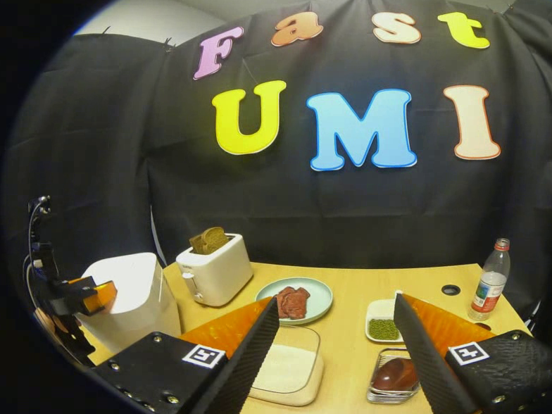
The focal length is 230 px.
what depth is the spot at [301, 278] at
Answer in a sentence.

The depth is 24.3 inches.

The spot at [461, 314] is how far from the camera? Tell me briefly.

Roughly 12.5 inches.

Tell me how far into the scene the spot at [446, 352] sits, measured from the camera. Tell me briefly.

2.1 inches or so.

